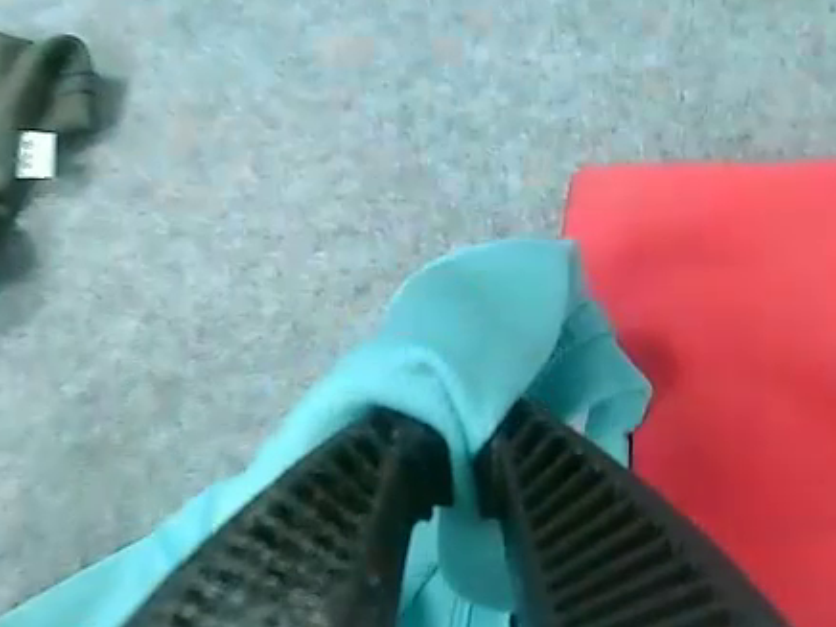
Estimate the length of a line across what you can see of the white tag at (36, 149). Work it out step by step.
Real span ≈ 1.5 cm
Endpoints: (35, 179), (37, 131)
Apparent span = √((37 − 35)² + (179 − 131)²) = 48 px
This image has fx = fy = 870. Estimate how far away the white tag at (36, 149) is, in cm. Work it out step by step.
Distance = focal length × real span / apparent span = 870 × 1.5 / 48 = 27.2 cm
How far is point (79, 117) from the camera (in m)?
0.281
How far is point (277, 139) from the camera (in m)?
0.277
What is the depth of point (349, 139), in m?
0.273
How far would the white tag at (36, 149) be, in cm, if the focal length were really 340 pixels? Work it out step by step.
Distance = focal length × real span / apparent span = 340 × 1.5 / 48 = 10.6 cm
